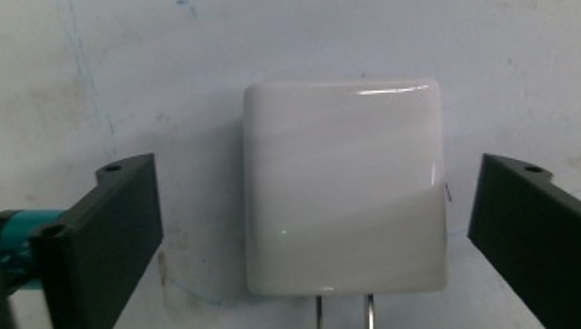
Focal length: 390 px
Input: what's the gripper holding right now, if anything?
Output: nothing, its jaws are open
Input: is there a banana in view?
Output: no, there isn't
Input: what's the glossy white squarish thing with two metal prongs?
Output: it looks like a white wall charger.
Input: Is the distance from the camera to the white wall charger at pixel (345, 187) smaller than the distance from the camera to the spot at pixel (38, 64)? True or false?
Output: true
